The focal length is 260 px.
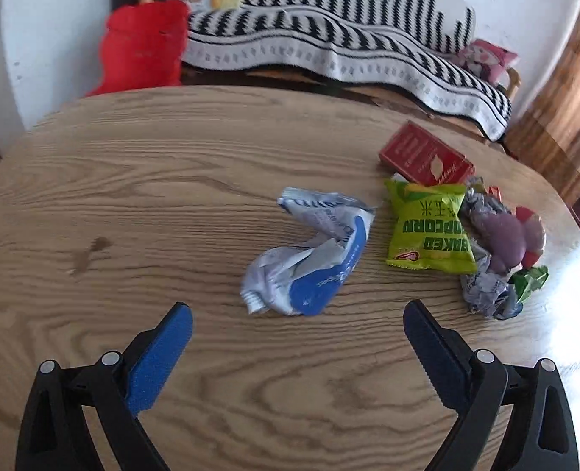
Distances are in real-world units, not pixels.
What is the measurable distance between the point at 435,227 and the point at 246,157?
0.587ft

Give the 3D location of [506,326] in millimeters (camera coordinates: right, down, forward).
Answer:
(203, 87, 171)

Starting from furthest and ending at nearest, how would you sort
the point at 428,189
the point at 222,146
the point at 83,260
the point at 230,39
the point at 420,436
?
the point at 230,39
the point at 222,146
the point at 428,189
the point at 83,260
the point at 420,436

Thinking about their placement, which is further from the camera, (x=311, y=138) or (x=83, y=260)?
(x=311, y=138)

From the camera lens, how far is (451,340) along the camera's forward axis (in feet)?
0.235

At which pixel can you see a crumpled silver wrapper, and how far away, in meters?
(485, 290), 0.163 meters

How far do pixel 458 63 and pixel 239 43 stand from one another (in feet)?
3.477

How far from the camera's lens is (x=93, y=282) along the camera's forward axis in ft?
0.473

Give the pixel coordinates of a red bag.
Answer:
(141, 48)

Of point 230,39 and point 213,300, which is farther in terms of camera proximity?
point 230,39

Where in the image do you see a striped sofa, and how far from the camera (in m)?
(336, 40), 0.687 m

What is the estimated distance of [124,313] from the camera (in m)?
0.138

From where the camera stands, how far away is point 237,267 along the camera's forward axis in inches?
6.78

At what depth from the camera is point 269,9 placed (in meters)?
0.891

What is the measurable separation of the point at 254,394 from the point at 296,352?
0.037 meters

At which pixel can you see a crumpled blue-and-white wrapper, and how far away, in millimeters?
[311, 260], 131 millimeters

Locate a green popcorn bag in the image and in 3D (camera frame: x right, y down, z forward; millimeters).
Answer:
(430, 226), at (106, -6, 177)

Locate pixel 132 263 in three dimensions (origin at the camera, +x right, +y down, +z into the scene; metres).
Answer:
(-0.111, 0.020, 0.159)

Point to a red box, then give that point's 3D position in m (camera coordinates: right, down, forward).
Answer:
(425, 158), at (0.138, -0.077, 0.230)

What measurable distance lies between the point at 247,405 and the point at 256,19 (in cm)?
99.2

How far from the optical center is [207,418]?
11.3cm

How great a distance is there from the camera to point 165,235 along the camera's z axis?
177 millimetres

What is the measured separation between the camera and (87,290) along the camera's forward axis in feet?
0.459
